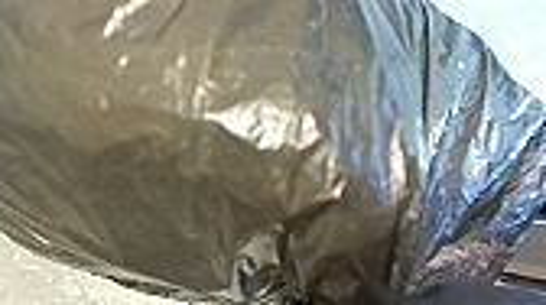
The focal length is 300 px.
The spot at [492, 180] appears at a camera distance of 13.0cm.
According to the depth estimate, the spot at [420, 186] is 11.2cm from the camera.
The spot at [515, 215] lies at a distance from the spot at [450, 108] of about 6.8cm.
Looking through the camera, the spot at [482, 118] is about 12.7cm away.
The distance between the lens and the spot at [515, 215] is 14.0cm.
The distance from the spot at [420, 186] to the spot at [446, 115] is 3.2cm.
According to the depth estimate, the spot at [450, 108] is 12.0cm from the camera.
